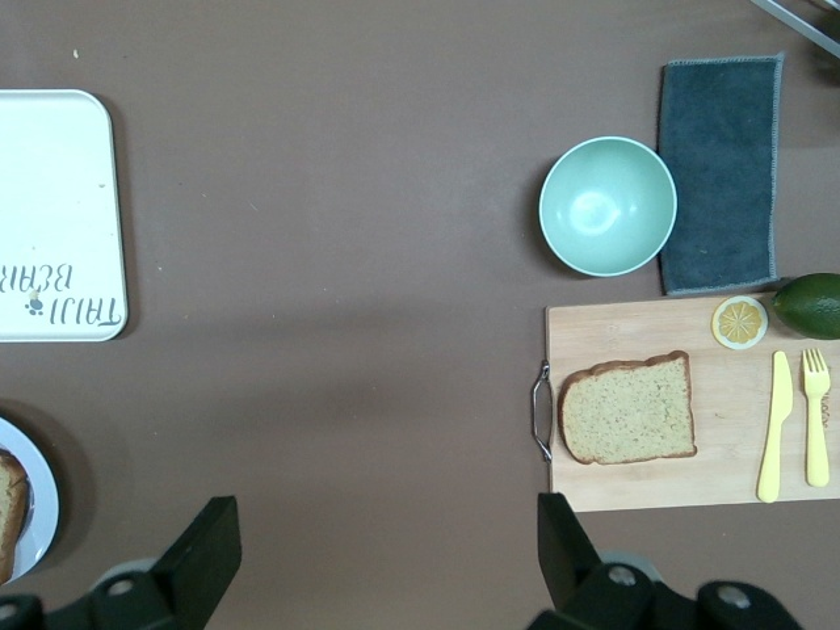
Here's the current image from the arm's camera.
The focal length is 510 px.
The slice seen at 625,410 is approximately 14.0 centimetres in width.
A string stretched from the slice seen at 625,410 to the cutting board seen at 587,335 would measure 9.1 centimetres.
